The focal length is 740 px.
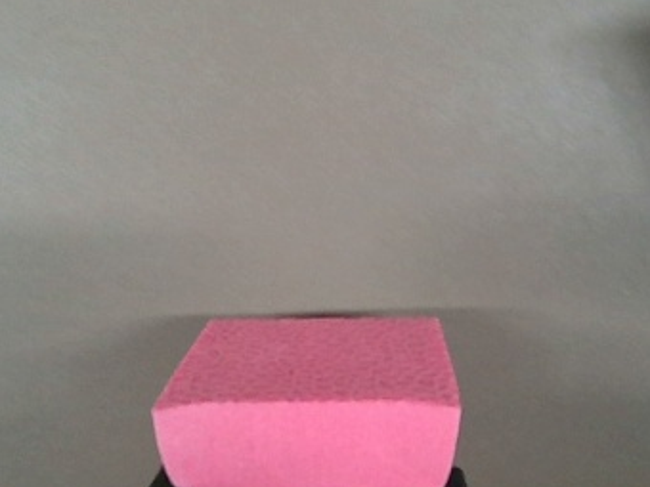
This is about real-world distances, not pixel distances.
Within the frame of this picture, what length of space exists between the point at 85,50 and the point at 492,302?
14.3 centimetres

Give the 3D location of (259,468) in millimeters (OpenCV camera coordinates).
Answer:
(-13, 46, 151)

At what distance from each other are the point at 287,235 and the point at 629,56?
118mm

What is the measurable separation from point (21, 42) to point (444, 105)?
126 mm

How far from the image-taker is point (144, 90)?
221 millimetres

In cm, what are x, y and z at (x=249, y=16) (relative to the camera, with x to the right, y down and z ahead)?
(-2.2, -6.7, 22.0)

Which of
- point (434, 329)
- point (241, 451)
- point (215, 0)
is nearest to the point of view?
point (241, 451)

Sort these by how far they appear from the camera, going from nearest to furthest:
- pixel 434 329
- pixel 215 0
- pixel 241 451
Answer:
1. pixel 241 451
2. pixel 434 329
3. pixel 215 0

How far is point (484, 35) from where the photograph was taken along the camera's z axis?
220mm

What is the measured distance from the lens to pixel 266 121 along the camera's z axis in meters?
0.222

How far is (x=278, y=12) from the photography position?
0.220 metres

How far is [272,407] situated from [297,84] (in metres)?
0.110

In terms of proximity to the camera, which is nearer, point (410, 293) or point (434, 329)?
point (434, 329)

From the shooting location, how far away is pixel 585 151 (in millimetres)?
224

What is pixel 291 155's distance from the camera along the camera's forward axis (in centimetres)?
22.3

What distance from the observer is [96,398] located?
229 mm

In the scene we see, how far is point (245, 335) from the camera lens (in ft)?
0.622

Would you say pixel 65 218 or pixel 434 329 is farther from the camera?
pixel 65 218

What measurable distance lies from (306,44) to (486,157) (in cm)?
6.4

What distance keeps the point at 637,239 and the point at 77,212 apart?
0.171m

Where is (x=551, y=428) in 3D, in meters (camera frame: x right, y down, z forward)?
(0.072, 0.059, 0.231)

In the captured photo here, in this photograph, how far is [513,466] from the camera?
0.761ft

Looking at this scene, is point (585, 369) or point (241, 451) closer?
point (241, 451)
